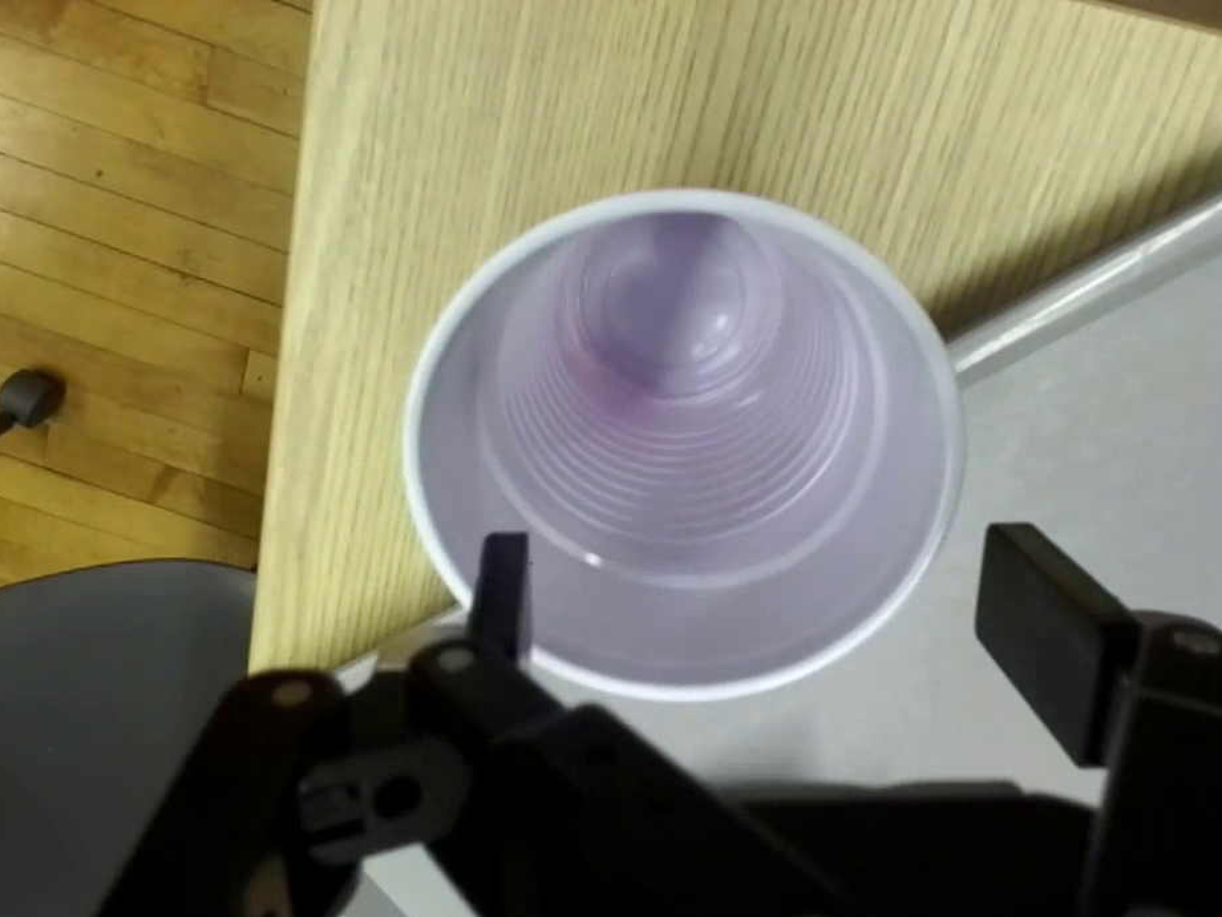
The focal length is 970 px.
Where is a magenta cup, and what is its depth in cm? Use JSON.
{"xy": [683, 409], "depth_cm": 26.3}
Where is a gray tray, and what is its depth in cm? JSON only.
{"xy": [1190, 387], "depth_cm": 26.2}
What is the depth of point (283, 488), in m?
0.30
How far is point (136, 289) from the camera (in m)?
1.05
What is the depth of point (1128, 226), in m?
0.25
